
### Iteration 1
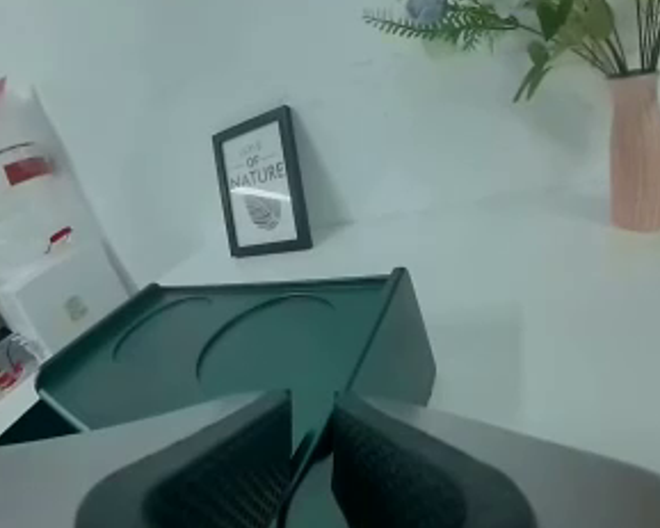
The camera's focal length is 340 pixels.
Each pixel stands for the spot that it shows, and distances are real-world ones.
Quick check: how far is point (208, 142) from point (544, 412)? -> 568 mm or so.

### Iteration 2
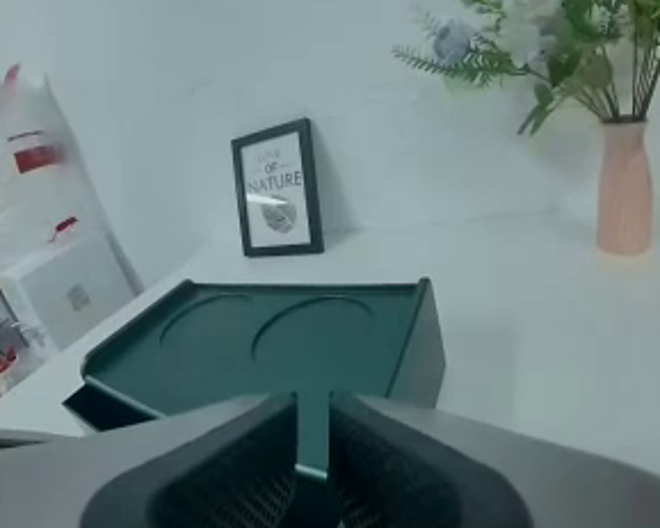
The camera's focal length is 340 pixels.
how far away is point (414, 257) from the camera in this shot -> It's roughly 425 mm from the lens.
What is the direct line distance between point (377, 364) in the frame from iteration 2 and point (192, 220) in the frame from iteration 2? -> Around 626 mm, point to point.
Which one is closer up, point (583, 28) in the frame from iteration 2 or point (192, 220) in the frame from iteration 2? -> Point (583, 28) in the frame from iteration 2, I think.
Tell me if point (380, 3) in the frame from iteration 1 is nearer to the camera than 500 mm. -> Yes
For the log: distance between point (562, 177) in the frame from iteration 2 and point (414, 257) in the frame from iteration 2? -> That's roughly 219 mm.
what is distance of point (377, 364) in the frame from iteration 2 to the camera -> Point (377, 364) in the frame from iteration 2 sits about 183 mm away.
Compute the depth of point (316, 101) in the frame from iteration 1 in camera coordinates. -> The camera is 430 mm from point (316, 101) in the frame from iteration 1.
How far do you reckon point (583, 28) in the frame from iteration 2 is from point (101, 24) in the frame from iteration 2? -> 841 mm or so.
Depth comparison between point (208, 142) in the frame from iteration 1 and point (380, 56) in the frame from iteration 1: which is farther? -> I'd go with point (208, 142) in the frame from iteration 1.
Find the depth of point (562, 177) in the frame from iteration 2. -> Somewhere near 388 mm.
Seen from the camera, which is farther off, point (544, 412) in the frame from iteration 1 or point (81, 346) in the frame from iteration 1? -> Point (81, 346) in the frame from iteration 1 is further away.
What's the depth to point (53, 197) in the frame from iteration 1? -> I'd say 773 mm.
